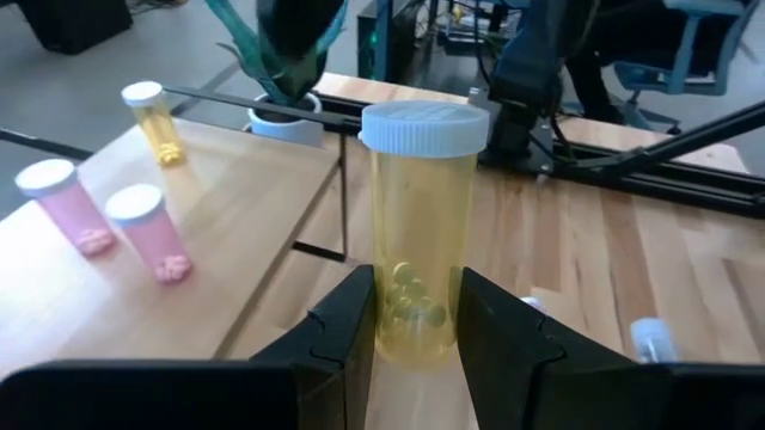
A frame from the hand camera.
To narrow the gap between the pink medicine bottle at [49, 184] and the yellow medicine bottle at [423, 136] by nudging only the yellow medicine bottle at [423, 136], which side of the yellow medicine bottle at [423, 136] do you touch, right or left, in the camera's view?
Right.

Splitting the image down the middle, would the left piece hold less or more of the pink medicine bottle at [49, 184] than the right piece?
More.

Consider two claims. First: the pink medicine bottle at [49, 184] is farther from the lens than the yellow medicine bottle at [423, 136]. Second: the yellow medicine bottle at [423, 136] is farther from the lens than the pink medicine bottle at [49, 184]. Which one is wrong, the second claim or the first claim?
The second claim.

